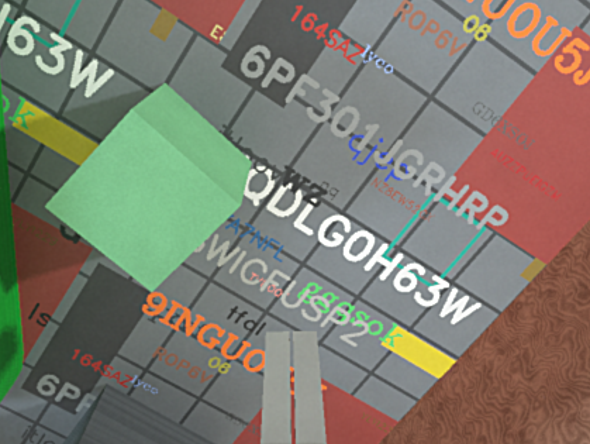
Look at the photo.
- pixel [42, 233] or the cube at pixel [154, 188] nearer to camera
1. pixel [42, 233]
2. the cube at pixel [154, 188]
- 2. the cube at pixel [154, 188]
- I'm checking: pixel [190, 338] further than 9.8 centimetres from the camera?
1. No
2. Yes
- 2. Yes
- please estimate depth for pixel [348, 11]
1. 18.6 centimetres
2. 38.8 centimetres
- 1. 18.6 centimetres
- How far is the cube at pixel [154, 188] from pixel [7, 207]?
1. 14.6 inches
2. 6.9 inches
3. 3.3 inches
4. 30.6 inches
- 3. 3.3 inches
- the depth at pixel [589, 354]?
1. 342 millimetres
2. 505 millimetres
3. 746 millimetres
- 2. 505 millimetres
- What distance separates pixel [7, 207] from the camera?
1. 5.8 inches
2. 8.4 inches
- 2. 8.4 inches
